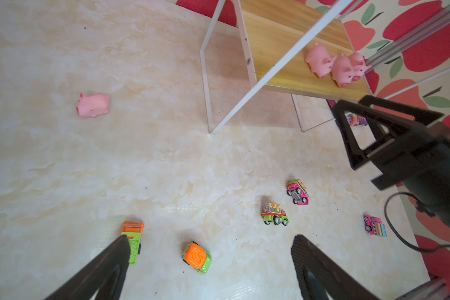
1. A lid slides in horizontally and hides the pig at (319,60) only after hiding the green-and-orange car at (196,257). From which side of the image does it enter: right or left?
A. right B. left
B
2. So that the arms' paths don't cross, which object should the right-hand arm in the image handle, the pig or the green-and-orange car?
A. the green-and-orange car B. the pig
B
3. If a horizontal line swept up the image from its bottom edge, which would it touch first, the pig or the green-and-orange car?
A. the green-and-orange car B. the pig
A
